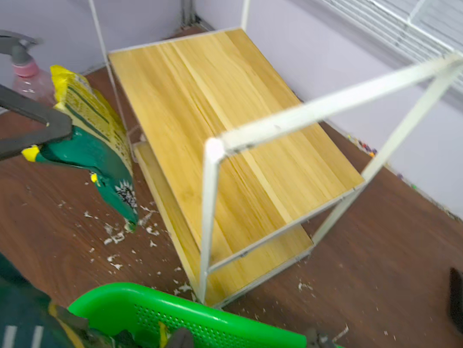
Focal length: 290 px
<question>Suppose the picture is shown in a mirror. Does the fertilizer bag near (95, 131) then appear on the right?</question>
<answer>yes</answer>
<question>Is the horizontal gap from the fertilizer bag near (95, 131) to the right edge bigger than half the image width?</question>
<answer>yes</answer>
